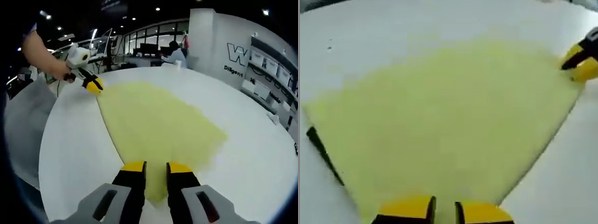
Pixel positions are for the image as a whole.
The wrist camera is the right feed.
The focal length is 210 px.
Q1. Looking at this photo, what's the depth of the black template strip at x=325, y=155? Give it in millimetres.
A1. 163mm

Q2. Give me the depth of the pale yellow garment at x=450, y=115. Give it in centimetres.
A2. 21.9cm

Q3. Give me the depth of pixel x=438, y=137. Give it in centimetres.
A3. 19.4cm

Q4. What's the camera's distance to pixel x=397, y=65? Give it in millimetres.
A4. 300mm

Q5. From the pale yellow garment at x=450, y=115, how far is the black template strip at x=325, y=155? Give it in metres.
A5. 0.127m

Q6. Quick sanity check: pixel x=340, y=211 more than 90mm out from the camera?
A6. yep

